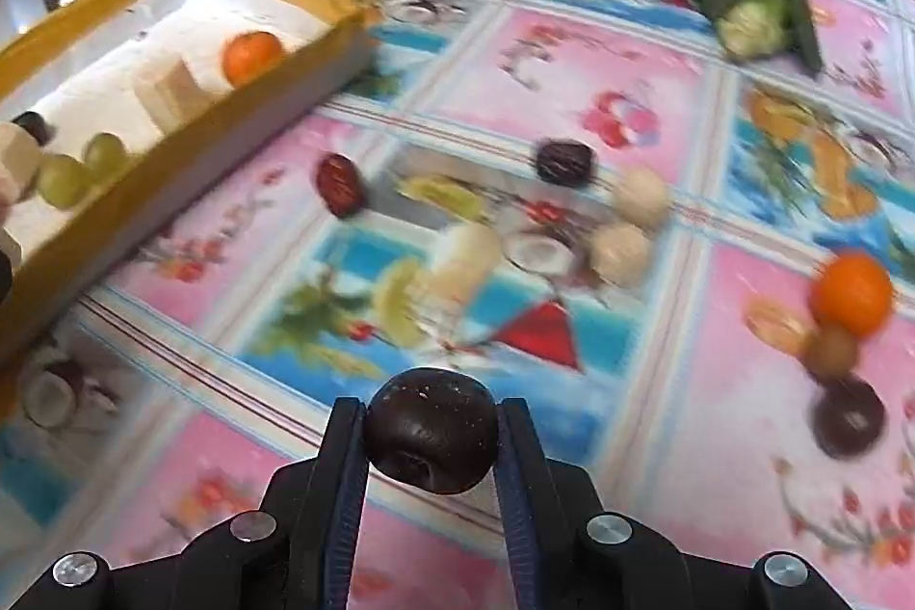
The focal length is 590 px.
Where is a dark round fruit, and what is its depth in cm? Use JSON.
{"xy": [430, 429], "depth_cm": 11.0}
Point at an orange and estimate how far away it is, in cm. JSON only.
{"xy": [852, 290], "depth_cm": 17.5}
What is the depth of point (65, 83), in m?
0.327
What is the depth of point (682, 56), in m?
0.313
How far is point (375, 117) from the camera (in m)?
0.281
